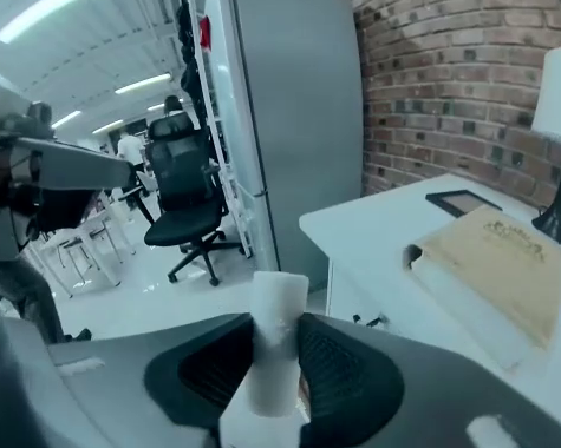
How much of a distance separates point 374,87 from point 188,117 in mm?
1203

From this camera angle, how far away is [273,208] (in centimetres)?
69.2

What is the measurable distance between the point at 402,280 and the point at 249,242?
1.112m

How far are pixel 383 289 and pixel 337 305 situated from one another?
270 mm

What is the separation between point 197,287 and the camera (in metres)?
1.162

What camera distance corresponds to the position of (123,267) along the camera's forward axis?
1476 mm

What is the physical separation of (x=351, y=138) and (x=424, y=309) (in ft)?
2.388

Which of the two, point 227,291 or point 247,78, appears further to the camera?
point 227,291

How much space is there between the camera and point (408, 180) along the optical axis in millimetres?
639

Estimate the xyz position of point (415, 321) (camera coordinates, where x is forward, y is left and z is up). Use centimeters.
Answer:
(13.7, -13.2, -9.4)

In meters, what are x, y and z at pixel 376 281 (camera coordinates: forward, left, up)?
(0.185, -0.109, -0.065)

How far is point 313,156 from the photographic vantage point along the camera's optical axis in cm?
66.3

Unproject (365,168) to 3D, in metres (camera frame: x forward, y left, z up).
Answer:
(0.840, -0.433, 0.286)

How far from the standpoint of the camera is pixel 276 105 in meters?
0.529

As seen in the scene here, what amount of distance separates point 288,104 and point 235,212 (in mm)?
812

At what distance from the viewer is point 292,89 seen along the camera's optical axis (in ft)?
1.707

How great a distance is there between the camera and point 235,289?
3.640 ft

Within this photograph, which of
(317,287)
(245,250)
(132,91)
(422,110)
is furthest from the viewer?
(132,91)

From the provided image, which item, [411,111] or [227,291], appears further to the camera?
[227,291]

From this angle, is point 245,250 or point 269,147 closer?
point 269,147

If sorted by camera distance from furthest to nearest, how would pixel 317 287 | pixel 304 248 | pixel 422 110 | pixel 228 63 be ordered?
pixel 317 287, pixel 304 248, pixel 422 110, pixel 228 63

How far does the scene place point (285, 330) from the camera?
0.097 m

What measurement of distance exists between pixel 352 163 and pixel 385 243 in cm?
62.1
